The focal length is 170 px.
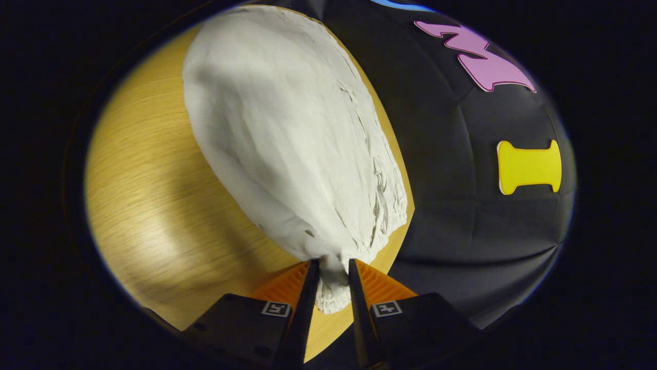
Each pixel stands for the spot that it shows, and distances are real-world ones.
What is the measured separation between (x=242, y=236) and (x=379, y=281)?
0.099 metres

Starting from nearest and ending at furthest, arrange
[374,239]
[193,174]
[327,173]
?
1. [193,174]
2. [327,173]
3. [374,239]

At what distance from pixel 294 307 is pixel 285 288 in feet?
0.075

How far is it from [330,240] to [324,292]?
56mm

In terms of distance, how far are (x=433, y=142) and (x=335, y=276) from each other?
1.626 feet

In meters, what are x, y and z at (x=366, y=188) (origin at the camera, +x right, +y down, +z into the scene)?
(0.047, -0.001, 0.205)

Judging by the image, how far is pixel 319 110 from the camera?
6.50 inches

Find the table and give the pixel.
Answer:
(143, 180)

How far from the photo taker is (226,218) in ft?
0.291

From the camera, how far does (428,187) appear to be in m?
0.486

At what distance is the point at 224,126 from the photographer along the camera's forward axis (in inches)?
3.42

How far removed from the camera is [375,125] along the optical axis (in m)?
0.323

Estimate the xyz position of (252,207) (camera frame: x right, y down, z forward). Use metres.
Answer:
(-0.051, 0.014, 0.101)

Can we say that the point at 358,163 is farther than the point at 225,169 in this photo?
Yes

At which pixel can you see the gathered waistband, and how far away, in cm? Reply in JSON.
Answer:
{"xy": [331, 293], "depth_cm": 11.8}

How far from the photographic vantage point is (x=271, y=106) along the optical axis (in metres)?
0.115

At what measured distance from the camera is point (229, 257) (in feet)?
0.274

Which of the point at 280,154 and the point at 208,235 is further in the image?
the point at 280,154

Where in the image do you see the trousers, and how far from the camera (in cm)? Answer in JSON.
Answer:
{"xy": [287, 133], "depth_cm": 12.5}

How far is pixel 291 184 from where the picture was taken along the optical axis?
123 mm
